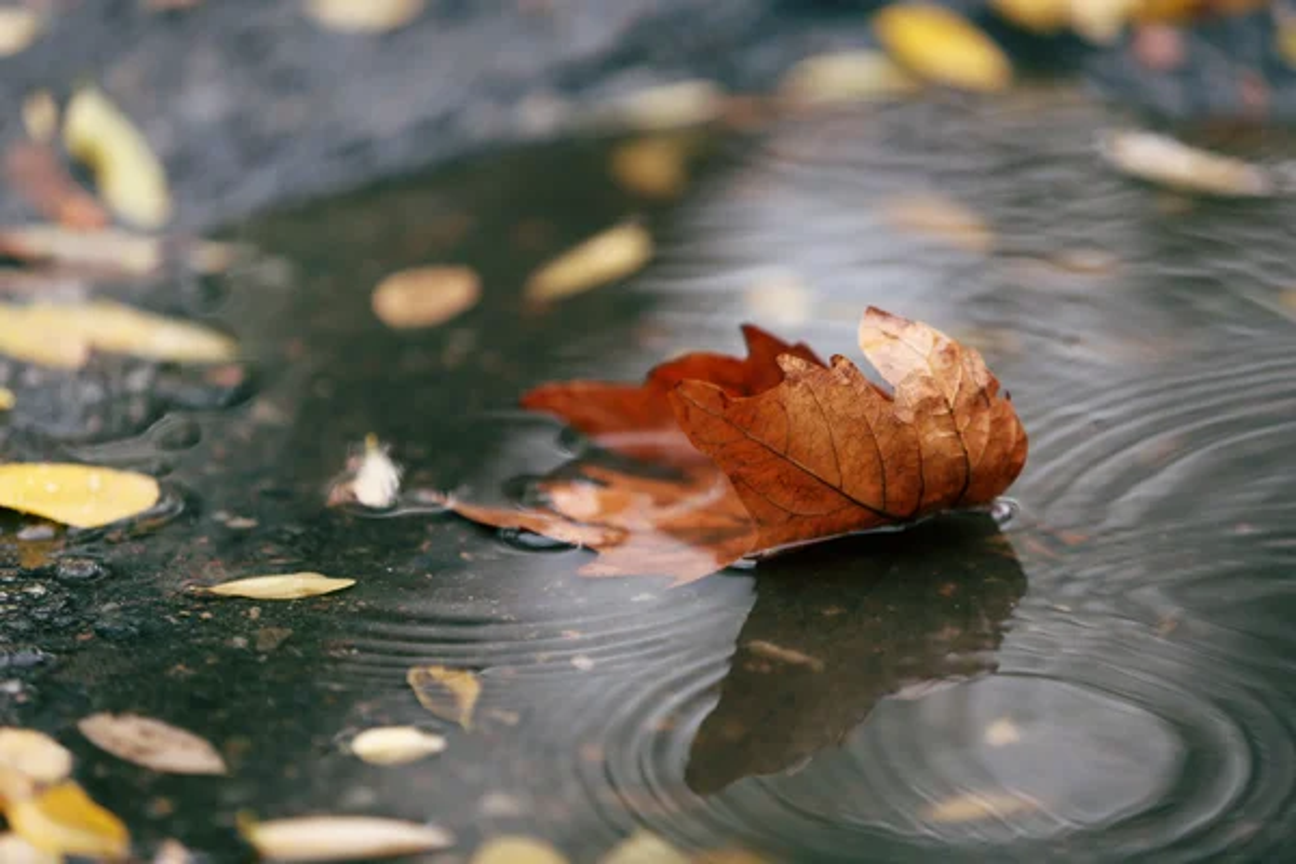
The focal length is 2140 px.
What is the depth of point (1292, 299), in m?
0.57
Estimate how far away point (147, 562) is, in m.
0.48
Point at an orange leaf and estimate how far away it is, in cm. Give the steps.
Location: (862, 435)
Edges: (698, 448), (1014, 417)
Apparent size = √((1014 - 698)² + (448 - 417)²) = 318 px
Physical size ≈ 6.8 cm
Distance from the camera = focal length · physical size / apparent size = 2140 · 6.8 / 318 = 45.8 cm
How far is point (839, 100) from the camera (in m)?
0.78
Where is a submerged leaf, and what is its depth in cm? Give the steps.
Location: (281, 586)
Edges: (204, 590), (355, 582)
Apparent size = √((355 - 204)² + (590 - 582)²) = 151 px
Physical size ≈ 3.4 cm
Distance from the camera = focal length · physical size / apparent size = 2140 · 3.4 / 151 = 48.2 cm
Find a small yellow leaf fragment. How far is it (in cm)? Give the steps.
Location: (1182, 165)
Edges: (1100, 143), (1273, 189)
Apparent size = √((1273 - 1100)² + (189 - 143)²) = 179 px
Physical size ≈ 5.7 cm
Distance from the camera = focal length · physical size / apparent size = 2140 · 5.7 / 179 = 68.1 cm
